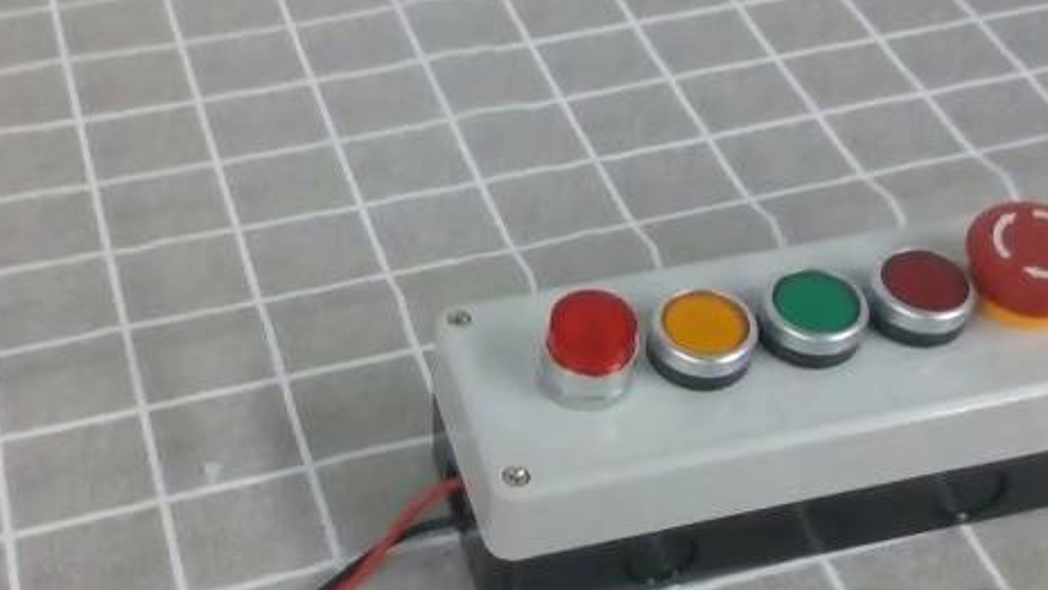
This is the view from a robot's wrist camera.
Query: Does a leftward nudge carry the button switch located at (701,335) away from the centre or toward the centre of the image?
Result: toward the centre
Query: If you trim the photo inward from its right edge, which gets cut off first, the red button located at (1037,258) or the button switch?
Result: the red button
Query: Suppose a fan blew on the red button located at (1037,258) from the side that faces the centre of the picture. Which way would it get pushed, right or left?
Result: right
